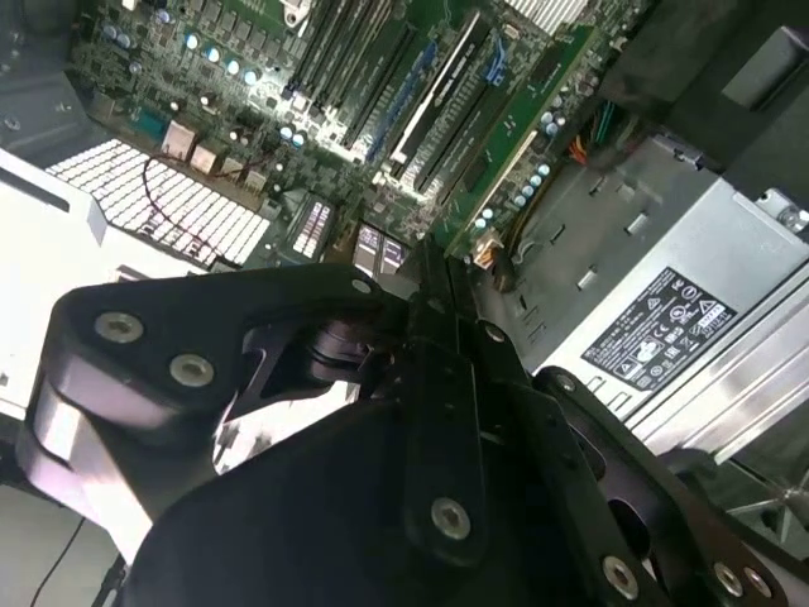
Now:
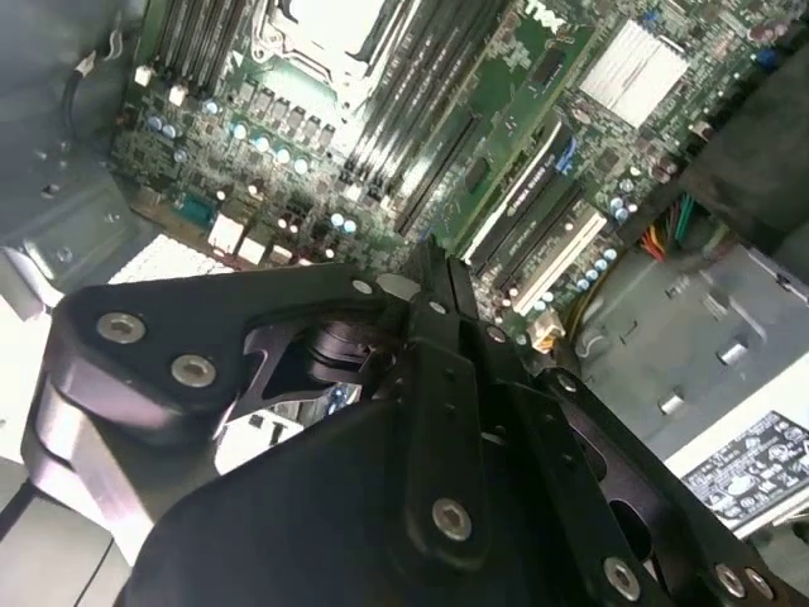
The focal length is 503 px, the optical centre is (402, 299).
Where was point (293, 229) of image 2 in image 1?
[244, 142]
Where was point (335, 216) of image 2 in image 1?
[284, 130]
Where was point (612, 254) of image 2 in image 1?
[545, 170]
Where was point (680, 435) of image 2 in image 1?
[590, 303]
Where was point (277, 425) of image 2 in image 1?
hidden
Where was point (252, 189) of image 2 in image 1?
[204, 100]
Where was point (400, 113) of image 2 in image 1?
[341, 26]
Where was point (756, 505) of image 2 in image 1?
[664, 373]
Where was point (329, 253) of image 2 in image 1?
[279, 168]
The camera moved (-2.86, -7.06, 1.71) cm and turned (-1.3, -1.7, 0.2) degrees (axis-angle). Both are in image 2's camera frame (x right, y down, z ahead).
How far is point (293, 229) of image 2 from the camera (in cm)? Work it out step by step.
Same point in image 1: (244, 142)
Lens distortion: small
Corrected for the turn = (244, 142) rotated by (1.3, 1.7, -0.2) degrees = (259, 131)
Shift in y = 131 − 229 = -98 px
Pixels from centre = 131 − 299 = -168 px
Depth = (focal length × move down − pixels from centre × move ahead) ÷ shift = (503 × (-7.06) − (-168) × 1.71) ÷ (-98) = (-3551.18 − (-287.28)) ÷ (-98) = -3263.9 ÷ (-98) = 33.3 cm
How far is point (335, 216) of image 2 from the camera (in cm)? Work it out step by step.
Same point in image 1: (284, 130)
Lens distortion: small
Corrected for the turn = (284, 130) rotated by (1.3, 1.7, -0.2) degrees = (298, 119)
Shift in y = 119 − 216 = -97 px
Pixels from centre = 119 − 299 = -180 px
Depth = (focal length × move down − pixels from centre × move ahead) ÷ shift = (503 × (-7.06) − (-180) × 1.71) ÷ (-97) = (-3551.18 − (-307.8)) ÷ (-97) = -3243.38 ÷ (-97) = 33.4 cm
